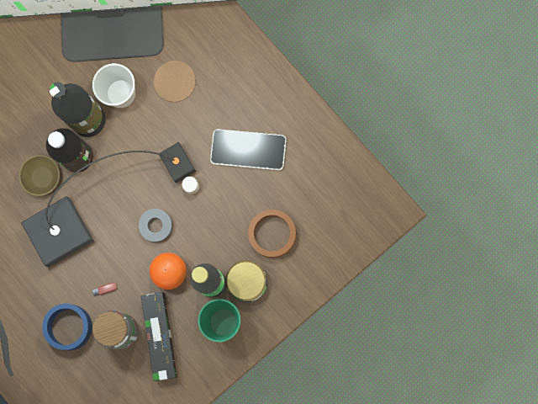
the cup seen at (x=218, y=320) z-depth (feet) = 9
point (x=400, y=268) z-depth (feet) = 12
point (x=134, y=325) z-depth (feet) = 9
the plug seen at (x=105, y=289) z-depth (feet) = 9
the bottle seen at (x=77, y=108) z-depth (feet) = 9
